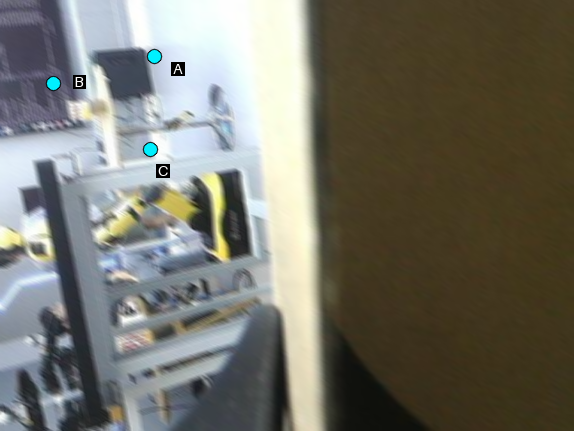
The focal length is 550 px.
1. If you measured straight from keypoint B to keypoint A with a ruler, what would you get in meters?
Just about 0.83 m.
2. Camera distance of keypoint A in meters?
It's roughly 3.78 m from the lens.
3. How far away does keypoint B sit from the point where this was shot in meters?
It's about 4.01 m away.
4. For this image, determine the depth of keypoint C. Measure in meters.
The camera is 3.73 m from keypoint C.
